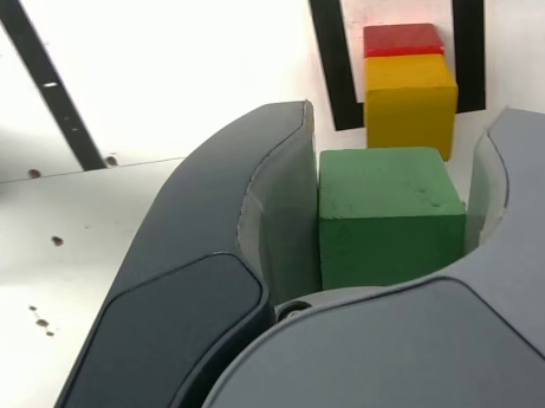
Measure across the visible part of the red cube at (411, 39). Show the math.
Actual size ≈ 4.2 cm
Edges: (362, 41), (442, 38)
Apparent size = √((442 − 362)² + (41 − 38)²) = 80 px
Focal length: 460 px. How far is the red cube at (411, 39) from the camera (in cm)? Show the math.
Distance = focal length × actual size ÷ apparent size = 460 × 4.2 ÷ 80 = 24.1 cm
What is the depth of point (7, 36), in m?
0.287
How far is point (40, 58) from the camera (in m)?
0.294
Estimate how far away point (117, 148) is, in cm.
32.6
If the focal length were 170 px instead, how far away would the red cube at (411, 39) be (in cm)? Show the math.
Distance = focal length × actual size ÷ apparent size = 170 × 4.2 ÷ 80 = 8.9 cm
